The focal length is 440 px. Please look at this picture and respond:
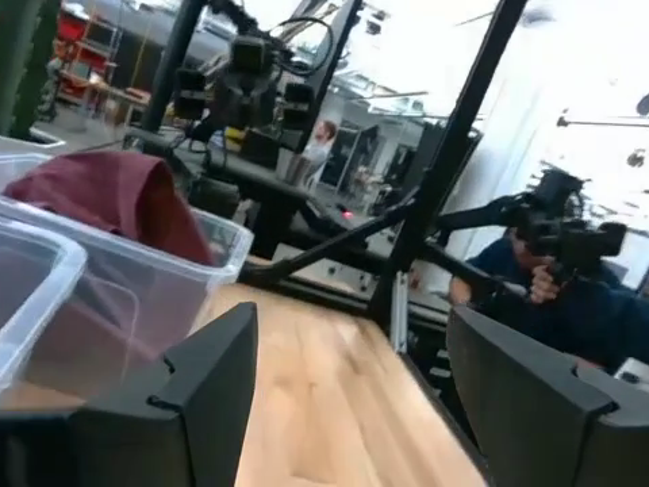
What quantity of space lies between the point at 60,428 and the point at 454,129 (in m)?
0.73

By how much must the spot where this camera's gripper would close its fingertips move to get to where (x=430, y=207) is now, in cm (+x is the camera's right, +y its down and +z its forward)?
(17.4, -8.2, 65.0)

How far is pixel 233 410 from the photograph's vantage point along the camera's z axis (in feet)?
0.27

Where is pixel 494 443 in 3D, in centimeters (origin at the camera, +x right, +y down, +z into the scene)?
(3.3, 3.8, 8.4)

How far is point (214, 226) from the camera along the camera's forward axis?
0.46 metres

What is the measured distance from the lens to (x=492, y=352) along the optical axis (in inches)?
3.30

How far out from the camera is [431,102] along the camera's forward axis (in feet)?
13.53

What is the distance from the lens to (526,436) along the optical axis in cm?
7.4

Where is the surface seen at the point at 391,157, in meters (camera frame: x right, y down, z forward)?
(0.610, -0.786, 4.028)

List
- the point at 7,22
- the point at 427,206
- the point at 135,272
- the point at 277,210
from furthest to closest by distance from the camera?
the point at 277,210, the point at 427,206, the point at 7,22, the point at 135,272

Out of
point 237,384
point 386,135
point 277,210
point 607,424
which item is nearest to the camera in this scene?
point 607,424

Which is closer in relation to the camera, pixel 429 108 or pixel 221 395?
pixel 221 395

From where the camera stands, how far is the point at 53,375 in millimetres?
308

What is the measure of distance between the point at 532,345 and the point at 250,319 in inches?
2.23

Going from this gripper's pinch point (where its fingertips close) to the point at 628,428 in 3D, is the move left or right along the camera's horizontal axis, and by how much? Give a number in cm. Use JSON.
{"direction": "right", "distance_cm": 2.9}

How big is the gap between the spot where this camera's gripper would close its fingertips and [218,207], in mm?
612

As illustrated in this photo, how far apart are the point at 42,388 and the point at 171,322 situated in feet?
0.34

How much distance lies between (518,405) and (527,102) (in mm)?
4176

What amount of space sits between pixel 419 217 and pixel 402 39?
378.4 cm

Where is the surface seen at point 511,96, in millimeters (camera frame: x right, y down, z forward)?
(1589, -1247, 3732)

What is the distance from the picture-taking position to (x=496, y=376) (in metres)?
0.08

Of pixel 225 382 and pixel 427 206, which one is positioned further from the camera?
pixel 427 206

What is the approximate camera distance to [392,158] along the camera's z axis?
401.3 centimetres

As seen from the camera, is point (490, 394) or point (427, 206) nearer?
point (490, 394)

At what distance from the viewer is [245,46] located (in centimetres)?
56.2

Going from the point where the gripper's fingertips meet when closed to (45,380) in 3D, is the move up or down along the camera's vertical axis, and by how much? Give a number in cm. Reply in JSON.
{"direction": "down", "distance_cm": 7.8}
